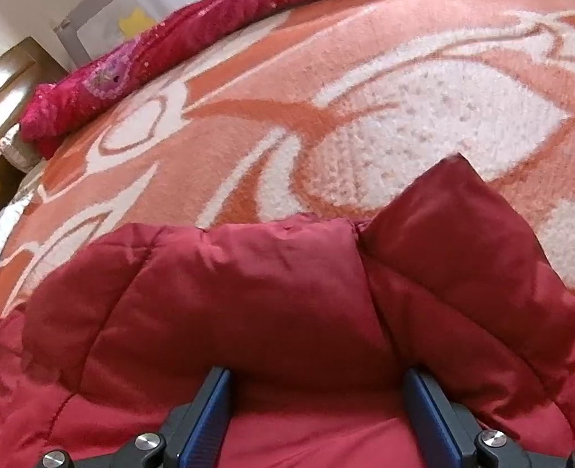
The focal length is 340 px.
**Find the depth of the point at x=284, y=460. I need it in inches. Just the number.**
3.6

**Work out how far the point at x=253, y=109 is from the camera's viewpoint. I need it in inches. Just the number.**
15.4

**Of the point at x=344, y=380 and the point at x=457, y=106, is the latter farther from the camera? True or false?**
True

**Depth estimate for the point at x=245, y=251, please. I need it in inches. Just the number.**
4.5

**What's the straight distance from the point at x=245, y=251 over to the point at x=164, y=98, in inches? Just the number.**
25.2

